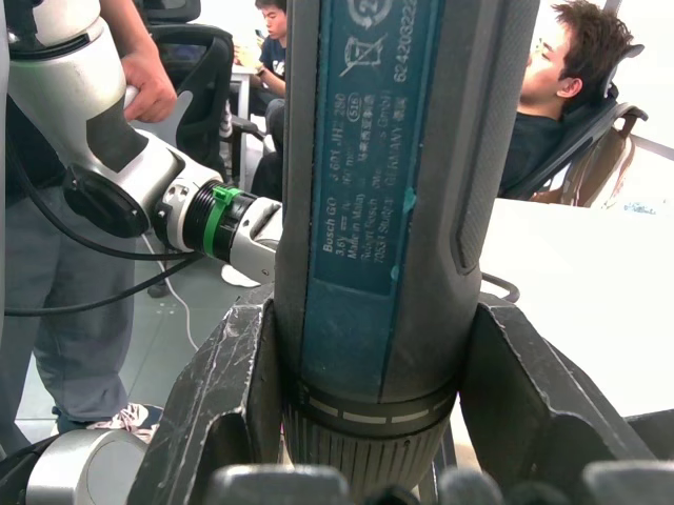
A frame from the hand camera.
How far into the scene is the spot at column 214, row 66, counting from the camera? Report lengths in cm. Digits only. 109.5
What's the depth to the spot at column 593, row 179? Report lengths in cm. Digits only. 107.5
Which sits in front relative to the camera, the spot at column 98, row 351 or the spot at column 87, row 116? spot at column 87, row 116
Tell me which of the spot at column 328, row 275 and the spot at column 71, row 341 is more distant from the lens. spot at column 71, row 341
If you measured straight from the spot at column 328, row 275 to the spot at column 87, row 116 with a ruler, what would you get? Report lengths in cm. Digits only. 26.7
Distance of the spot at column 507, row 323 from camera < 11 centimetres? yep
